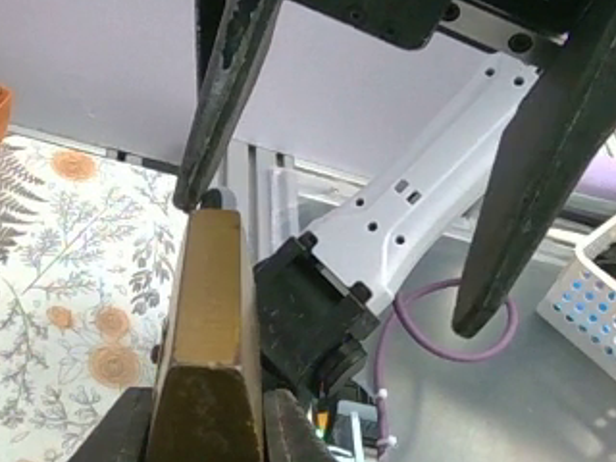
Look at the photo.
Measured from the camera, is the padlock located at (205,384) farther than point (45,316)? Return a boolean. false
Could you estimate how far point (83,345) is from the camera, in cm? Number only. 58.6
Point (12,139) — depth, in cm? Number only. 70.9
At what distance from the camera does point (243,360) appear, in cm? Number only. 10.4
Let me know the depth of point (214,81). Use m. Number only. 0.161
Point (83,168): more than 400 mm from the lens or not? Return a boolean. true
